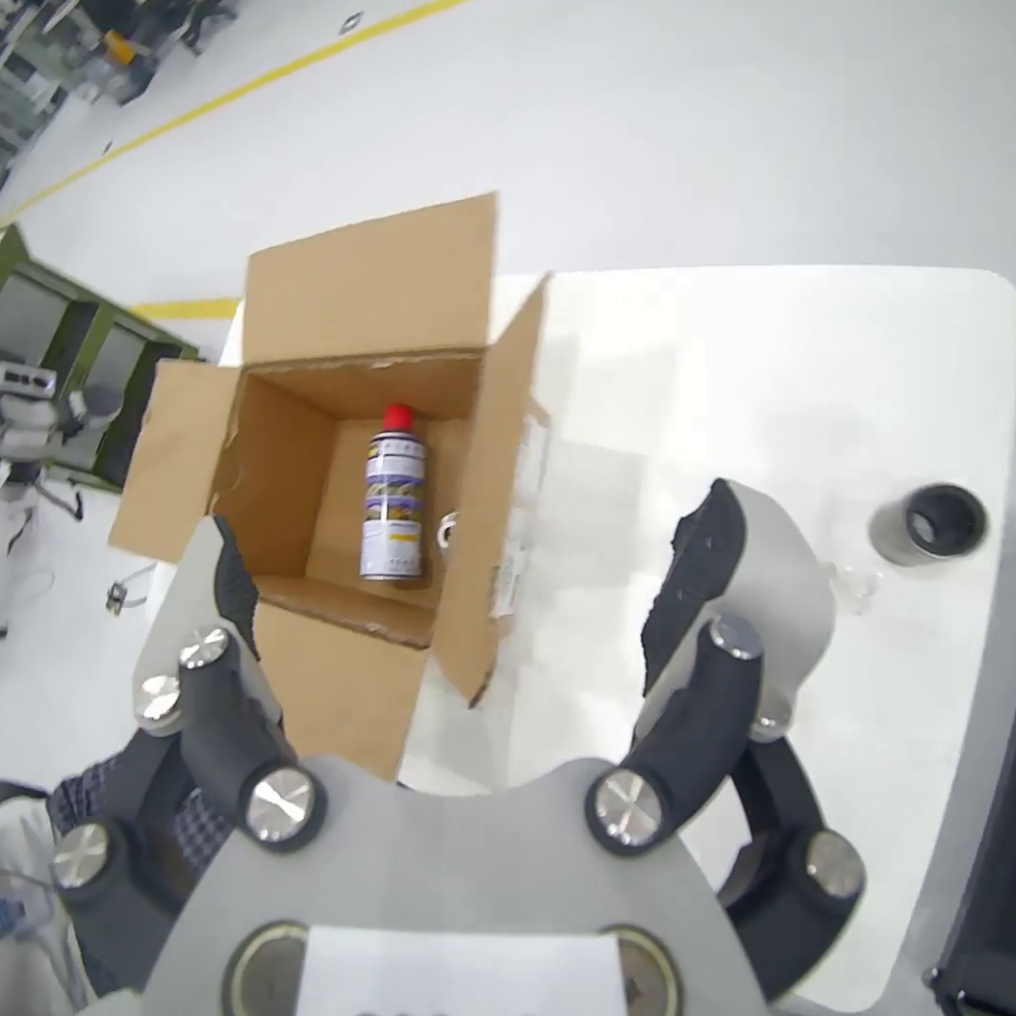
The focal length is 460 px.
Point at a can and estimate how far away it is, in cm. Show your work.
Pixel: (393, 501)
Endpoints: (390, 581), (395, 405)
Apparent size = √((395 − 390)² + (581 − 405)²) = 176 px
Real size ≈ 19.7 cm
Distance = focal length × real size / apparent size = 460 × 19.7 / 176 = 51.5 cm
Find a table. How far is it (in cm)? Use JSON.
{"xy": [741, 367], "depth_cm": 42.4}
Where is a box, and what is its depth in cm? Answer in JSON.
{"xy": [375, 280], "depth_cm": 40.4}
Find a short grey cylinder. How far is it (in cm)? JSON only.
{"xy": [938, 524], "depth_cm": 28.9}
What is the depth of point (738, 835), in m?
0.355
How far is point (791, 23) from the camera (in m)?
1.167
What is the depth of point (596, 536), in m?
0.459
